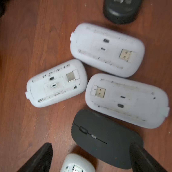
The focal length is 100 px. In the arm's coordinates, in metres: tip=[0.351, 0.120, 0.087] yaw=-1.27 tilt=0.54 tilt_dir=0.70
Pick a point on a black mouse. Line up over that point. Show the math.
Black mouse: at (102, 139)
Where the gripper would land: (102, 126)
Offset right in the picture ≈ 0.000 m
Offset up in the picture ≈ -0.019 m
Picture right, in the arm's axes = (cos(yaw), sin(yaw)) = (cos(-1.27), sin(-1.27)) = (0.296, -0.955)
Picture up, in the arm's axes = (-sin(yaw), cos(yaw)) = (0.955, 0.296)
Move = offset right × picture right + offset up × picture up = 0.000 × (0.296, -0.955) + (-0.019) × (0.955, 0.296) = (-0.018, -0.006) m
New position = tip + move = (0.351, 0.120) + (-0.018, -0.006) = (0.333, 0.114) m
Distance to move = √((-0.018)² + (-0.006)²) = 0.019 m
Already lined up (within 0.02 m)? 0.019 < 0.02, so yes
